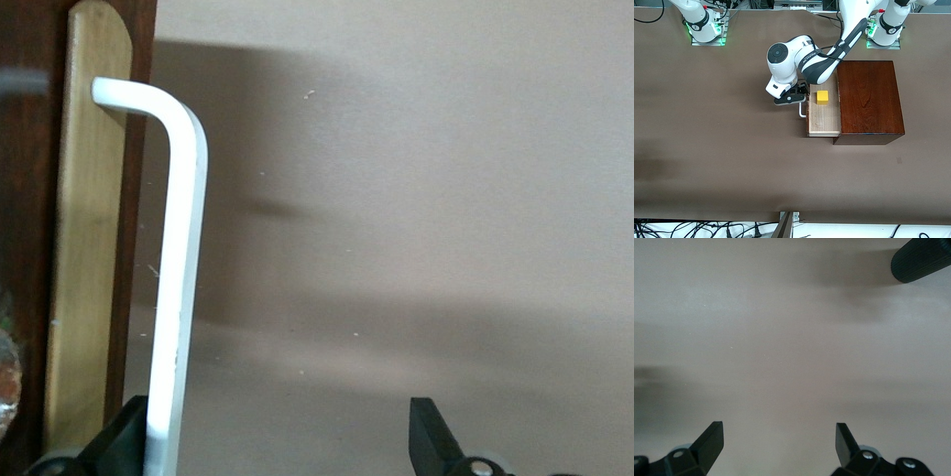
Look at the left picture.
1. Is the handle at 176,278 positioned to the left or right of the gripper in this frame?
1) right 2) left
2
